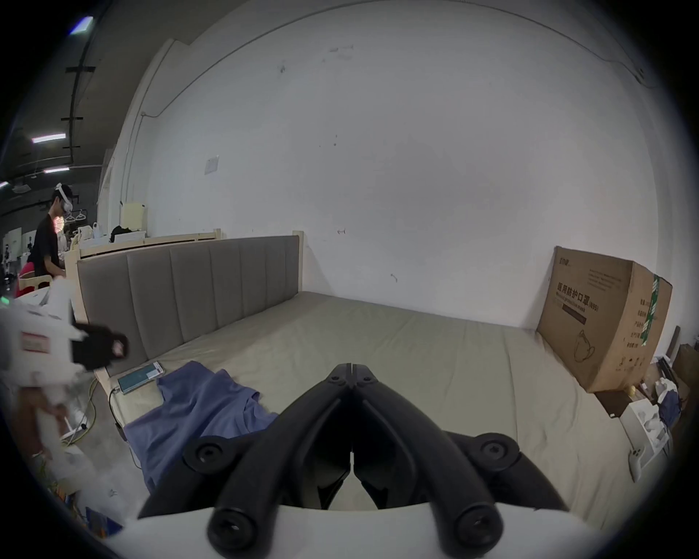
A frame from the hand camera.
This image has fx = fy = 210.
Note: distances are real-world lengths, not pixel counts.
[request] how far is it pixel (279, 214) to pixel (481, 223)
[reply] approximately 124.4 cm
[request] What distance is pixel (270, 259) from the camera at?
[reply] approximately 100.2 cm
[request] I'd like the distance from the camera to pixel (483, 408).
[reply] approximately 40.8 cm
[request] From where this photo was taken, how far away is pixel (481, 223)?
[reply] approximately 90.1 cm
